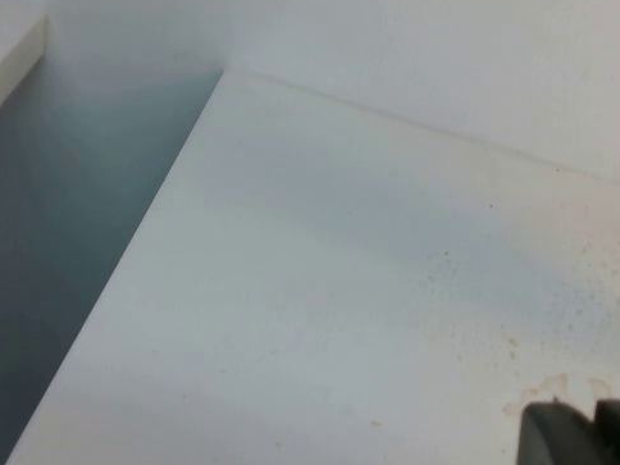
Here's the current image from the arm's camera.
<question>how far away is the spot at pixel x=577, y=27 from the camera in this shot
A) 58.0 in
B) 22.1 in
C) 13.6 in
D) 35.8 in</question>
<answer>B</answer>
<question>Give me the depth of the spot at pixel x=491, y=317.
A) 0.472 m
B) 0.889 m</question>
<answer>A</answer>
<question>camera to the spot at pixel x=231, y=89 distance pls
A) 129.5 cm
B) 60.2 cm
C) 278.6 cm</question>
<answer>B</answer>
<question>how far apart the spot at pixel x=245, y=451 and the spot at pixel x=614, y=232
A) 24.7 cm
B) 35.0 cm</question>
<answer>B</answer>
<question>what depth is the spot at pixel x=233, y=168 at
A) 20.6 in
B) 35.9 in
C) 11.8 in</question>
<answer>A</answer>
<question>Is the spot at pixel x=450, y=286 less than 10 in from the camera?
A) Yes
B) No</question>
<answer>B</answer>
